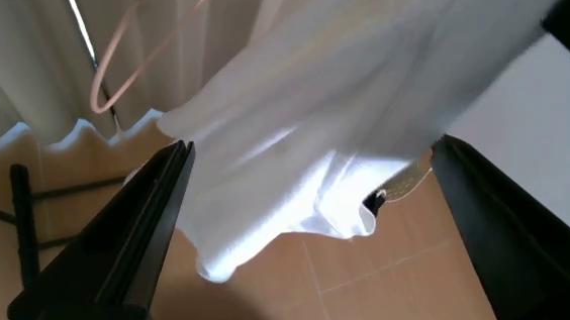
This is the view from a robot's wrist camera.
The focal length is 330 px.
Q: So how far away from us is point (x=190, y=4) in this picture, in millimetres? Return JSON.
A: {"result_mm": 778}
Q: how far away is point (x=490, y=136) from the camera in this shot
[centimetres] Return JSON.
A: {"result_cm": 138.1}
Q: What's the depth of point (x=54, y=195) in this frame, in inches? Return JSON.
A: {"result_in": 43.3}
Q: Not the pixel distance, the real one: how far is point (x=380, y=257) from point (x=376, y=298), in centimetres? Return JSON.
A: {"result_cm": 16.3}
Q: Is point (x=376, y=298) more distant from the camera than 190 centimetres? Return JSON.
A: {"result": false}
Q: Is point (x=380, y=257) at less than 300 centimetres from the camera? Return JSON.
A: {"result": true}
